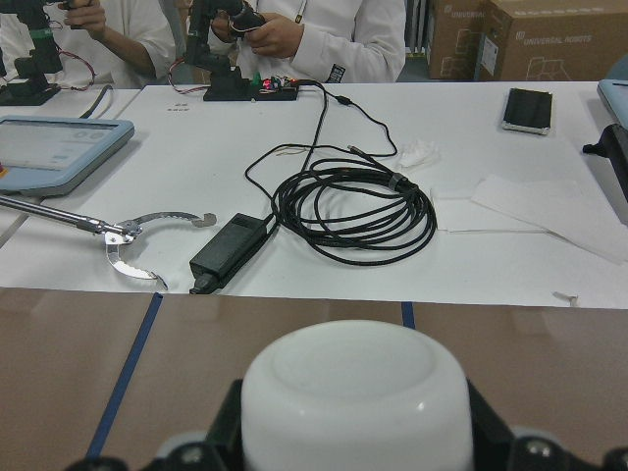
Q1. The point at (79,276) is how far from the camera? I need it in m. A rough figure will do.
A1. The point at (79,276) sits about 0.58 m away.

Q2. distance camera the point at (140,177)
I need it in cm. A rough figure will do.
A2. It's 75 cm away.

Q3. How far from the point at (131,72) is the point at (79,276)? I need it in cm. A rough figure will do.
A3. Somewhere around 95 cm.

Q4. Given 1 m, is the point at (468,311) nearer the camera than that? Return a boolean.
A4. true

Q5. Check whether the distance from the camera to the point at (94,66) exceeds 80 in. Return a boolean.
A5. false

